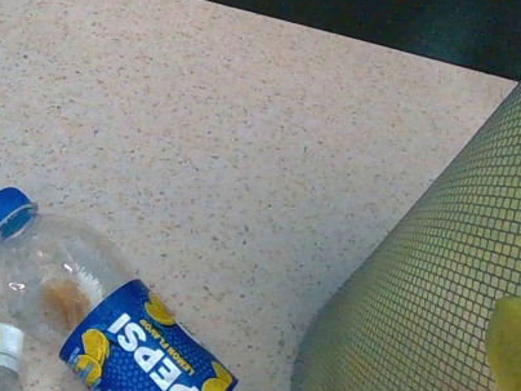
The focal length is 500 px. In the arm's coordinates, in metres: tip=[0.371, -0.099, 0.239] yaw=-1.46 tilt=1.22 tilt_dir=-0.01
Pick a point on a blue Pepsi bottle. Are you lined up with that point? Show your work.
Blue Pepsi bottle: pixel (142, 356)
Going straight down, the gripper lands: below the image
Offset right in the image ~ 0.003 m
Offset up in the image ~ 0.045 m
Image right, in the arm's axes = (cos(yaw), sin(yaw)) = (cos(-1.46), sin(-1.46)) = (0.111, -0.994)
Image up, in the arm's axes = (-sin(yaw), cos(yaw)) = (0.994, 0.111)
Move = offset right * image right + offset up * image up = 0.003 * (0.111, -0.994) + 0.045 * (0.994, 0.111) = (0.045, 0.002) m
Target = tip + move = (0.371, -0.099) + (0.045, 0.002) = (0.416, -0.097) m
Distance to move = sqrt(0.045**2 + 0.002**2) = 0.045 m
Lined up (within 0.02 m)? 0.045 >= 0.02, so no
